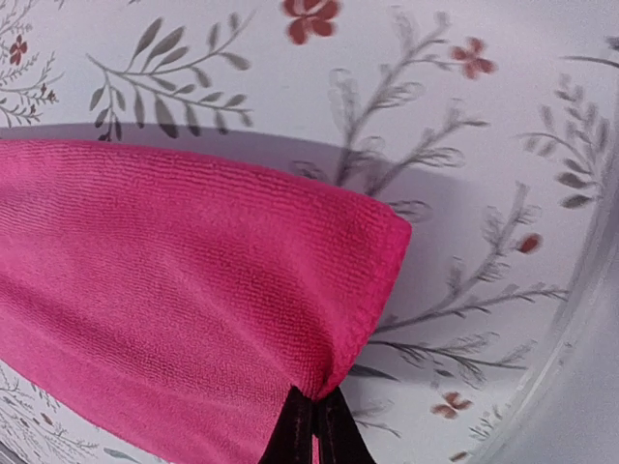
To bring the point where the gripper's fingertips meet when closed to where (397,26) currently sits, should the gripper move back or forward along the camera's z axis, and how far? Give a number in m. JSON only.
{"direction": "back", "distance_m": 0.019}

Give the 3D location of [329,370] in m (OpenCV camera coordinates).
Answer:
(0.005, 0.040, 0.087)

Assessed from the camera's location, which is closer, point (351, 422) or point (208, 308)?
point (351, 422)

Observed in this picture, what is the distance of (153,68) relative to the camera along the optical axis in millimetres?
84

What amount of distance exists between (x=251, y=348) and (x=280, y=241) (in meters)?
0.035

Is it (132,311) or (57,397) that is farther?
(57,397)

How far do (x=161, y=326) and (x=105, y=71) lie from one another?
87mm

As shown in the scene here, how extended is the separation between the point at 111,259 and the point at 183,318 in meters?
0.030

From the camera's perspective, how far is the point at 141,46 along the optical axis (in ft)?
0.272

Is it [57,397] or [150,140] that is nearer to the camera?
[150,140]

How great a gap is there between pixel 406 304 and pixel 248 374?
54 mm

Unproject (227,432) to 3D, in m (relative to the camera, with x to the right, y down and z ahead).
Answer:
(-0.032, 0.078, 0.108)

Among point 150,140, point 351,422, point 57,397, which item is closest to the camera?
point 351,422

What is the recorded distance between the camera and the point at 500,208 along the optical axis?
0.271 feet

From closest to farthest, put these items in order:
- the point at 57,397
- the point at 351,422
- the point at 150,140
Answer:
the point at 351,422
the point at 150,140
the point at 57,397

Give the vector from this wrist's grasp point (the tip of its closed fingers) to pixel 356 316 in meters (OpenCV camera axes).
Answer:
(0.010, -0.030, -0.011)

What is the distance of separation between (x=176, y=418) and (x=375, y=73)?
0.456ft

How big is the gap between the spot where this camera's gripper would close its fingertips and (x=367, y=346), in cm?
2.3

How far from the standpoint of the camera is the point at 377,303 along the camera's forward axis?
0.082m

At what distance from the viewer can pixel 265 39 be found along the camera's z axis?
3.11 inches

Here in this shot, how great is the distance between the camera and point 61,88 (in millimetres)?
89

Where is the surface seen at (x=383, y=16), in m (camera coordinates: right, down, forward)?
(0.019, -0.056, 0.074)

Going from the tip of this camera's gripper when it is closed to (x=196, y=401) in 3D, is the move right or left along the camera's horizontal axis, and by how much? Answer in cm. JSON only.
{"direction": "left", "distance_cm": 4.2}

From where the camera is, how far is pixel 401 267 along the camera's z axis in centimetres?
9.1

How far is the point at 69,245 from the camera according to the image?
3.70 inches

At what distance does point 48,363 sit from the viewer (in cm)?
11.7
